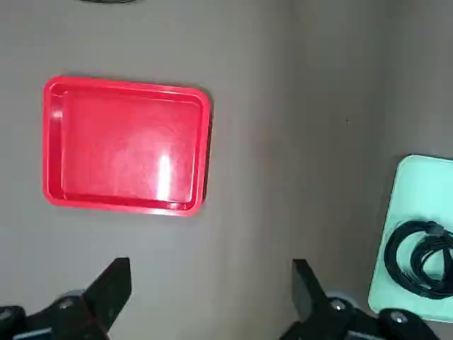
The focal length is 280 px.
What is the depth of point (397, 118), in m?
0.59
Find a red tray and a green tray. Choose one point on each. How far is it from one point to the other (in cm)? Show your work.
Red tray: pixel (124, 143), depth ≈ 58.4 cm
Green tray: pixel (422, 194), depth ≈ 61.9 cm
Gap across the image ≈ 67.1 cm
Depth gap = 61.9 − 58.4 = 3.5 cm
Straight-line distance = √(gap across the image² + depth gap²) = √(67.1² + 3.5²) = 67.2 cm
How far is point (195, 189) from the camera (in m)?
0.59
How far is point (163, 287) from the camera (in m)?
0.63
